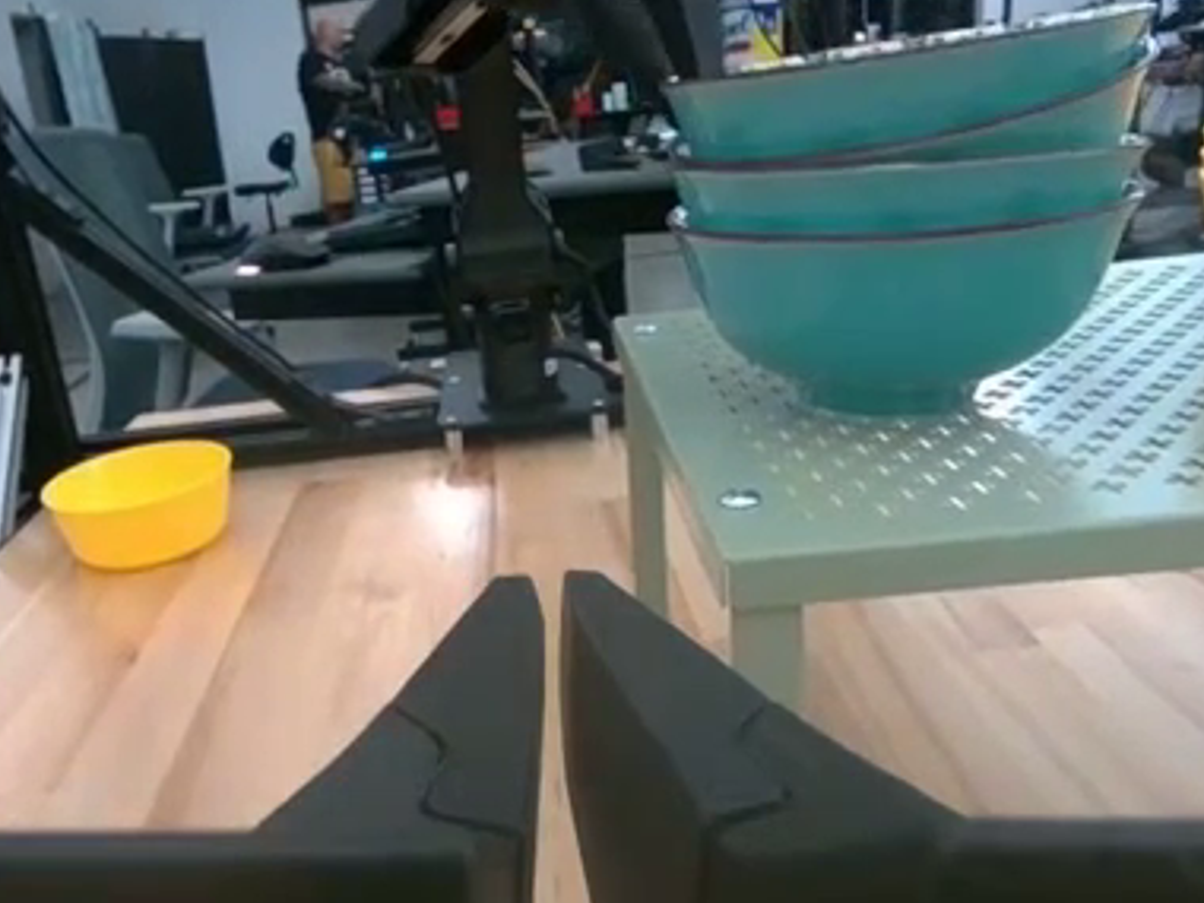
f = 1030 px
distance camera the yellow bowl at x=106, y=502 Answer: 67.1 centimeters
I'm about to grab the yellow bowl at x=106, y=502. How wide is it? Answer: 10.3 centimeters
